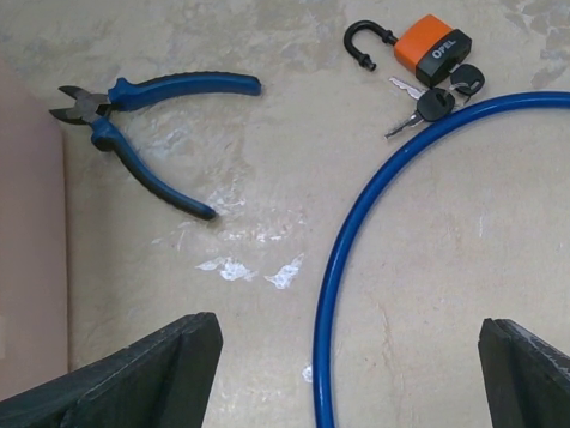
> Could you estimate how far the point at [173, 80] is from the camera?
Estimated at 16 inches.
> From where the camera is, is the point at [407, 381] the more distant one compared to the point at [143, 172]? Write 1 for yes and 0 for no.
0
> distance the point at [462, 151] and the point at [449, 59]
Best guess: 3 inches.
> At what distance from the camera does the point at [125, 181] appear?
16 inches from the camera.
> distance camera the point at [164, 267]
Somewhere near 15 inches.
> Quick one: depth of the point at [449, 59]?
Somewhere near 14 inches.
